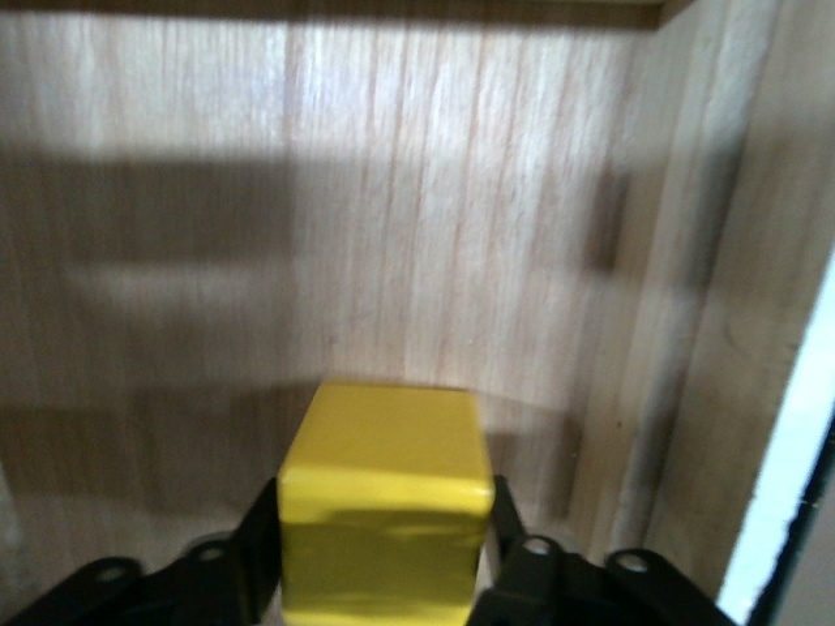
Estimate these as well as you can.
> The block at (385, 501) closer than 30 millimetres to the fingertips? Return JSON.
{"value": false}
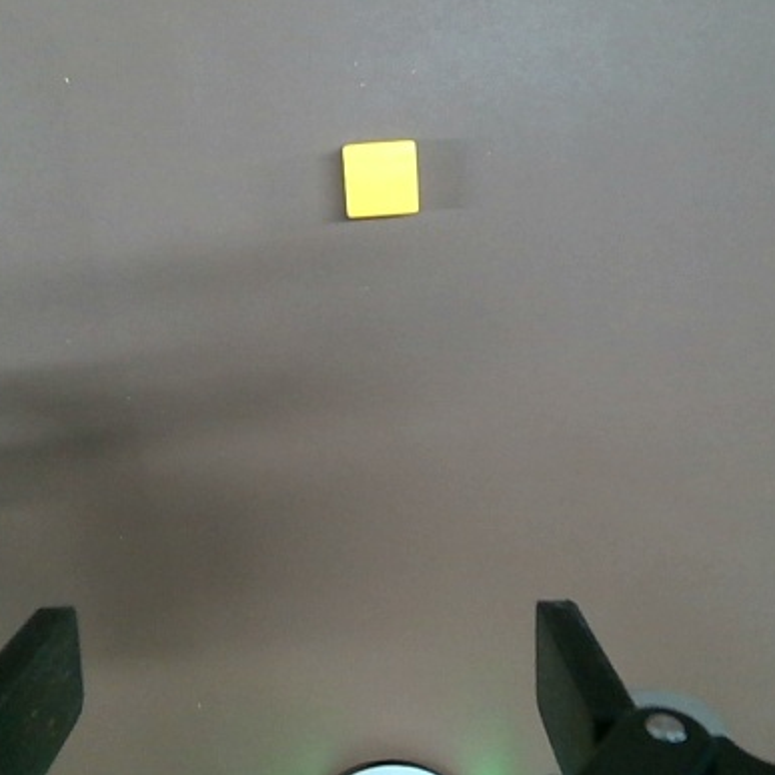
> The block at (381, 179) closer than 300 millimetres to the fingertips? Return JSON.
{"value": false}
